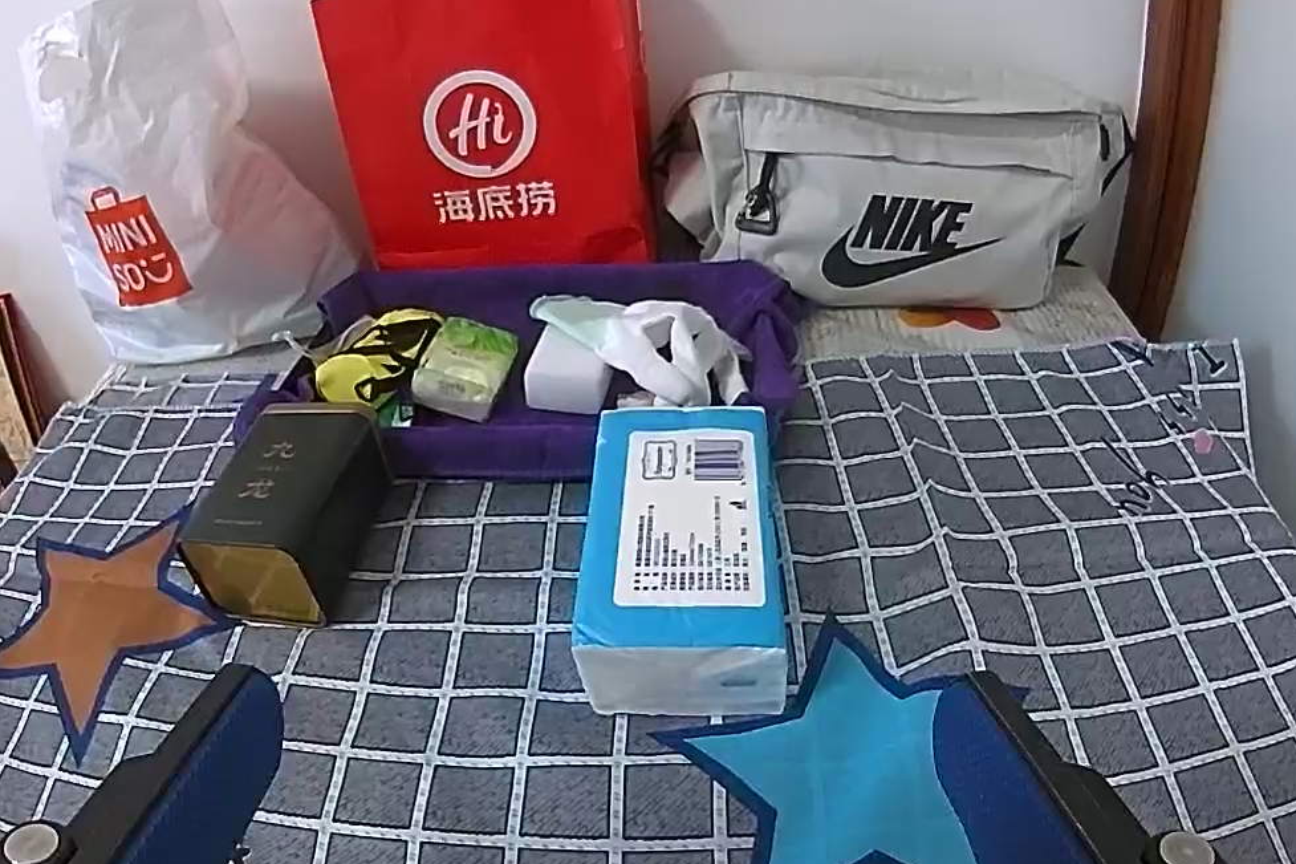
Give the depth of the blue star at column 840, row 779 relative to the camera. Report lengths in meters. 0.318
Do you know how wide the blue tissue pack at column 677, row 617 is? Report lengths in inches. 3.4
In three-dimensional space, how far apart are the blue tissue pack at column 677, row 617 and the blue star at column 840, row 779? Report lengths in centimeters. 10.1
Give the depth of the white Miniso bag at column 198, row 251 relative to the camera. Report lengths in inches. 21.6
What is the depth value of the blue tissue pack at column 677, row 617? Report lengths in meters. 0.333
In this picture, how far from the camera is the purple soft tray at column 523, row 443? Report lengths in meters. 0.472
